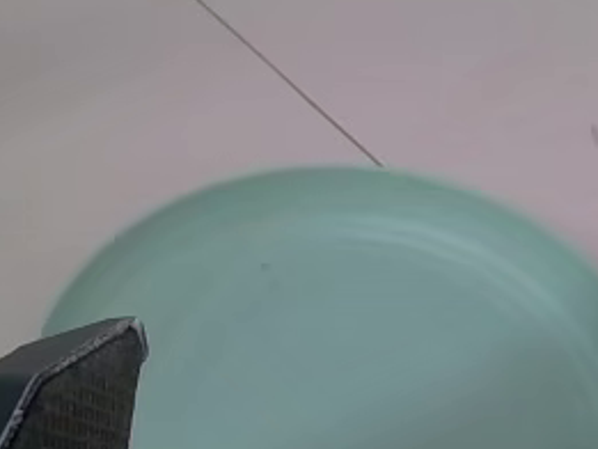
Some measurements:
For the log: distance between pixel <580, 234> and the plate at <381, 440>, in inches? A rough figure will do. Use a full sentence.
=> The distance from pixel <580, 234> to the plate at <381, 440> is 5 in.
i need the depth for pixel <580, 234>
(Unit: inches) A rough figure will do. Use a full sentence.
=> The estimated depth of pixel <580, 234> from the camera is 14 in.
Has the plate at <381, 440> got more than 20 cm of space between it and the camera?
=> yes
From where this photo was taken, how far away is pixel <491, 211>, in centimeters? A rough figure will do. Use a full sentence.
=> Looking through the camera, pixel <491, 211> is about 33 cm away.
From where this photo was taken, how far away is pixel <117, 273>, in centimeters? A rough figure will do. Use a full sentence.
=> From the viewpoint of this photo, pixel <117, 273> is 30 cm away.
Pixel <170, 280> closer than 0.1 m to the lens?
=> no
